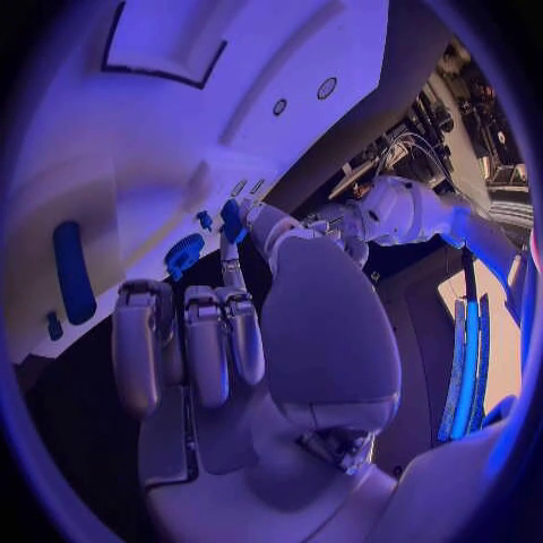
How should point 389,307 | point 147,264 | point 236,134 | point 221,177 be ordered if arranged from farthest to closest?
1. point 389,307
2. point 147,264
3. point 221,177
4. point 236,134

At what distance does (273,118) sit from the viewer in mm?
96

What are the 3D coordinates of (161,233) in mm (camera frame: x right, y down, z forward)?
(-108, -30, 132)

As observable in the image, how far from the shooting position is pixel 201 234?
0.212 m

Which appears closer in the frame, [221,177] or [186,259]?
[221,177]

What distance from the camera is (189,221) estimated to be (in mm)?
157

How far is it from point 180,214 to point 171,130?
82 millimetres

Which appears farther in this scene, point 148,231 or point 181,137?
point 148,231

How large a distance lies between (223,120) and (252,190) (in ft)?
0.360

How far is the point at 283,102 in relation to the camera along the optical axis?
0.085 m

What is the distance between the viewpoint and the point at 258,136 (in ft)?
0.349

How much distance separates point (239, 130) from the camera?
0.291 ft

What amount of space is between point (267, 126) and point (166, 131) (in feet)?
0.249

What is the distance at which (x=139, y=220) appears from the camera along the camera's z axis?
91 mm

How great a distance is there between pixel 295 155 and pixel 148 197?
0.596 feet

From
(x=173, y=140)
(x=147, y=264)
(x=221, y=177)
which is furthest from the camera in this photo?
(x=147, y=264)

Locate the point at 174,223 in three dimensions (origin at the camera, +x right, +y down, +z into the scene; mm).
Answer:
(-95, -39, 138)

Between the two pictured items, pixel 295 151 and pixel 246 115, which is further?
pixel 295 151

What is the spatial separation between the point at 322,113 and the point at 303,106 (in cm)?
4.2

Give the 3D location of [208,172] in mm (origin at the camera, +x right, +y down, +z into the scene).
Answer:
(-48, -65, 111)

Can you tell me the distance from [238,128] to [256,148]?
37 mm

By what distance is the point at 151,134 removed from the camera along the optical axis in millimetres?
52

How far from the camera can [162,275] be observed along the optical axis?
218mm
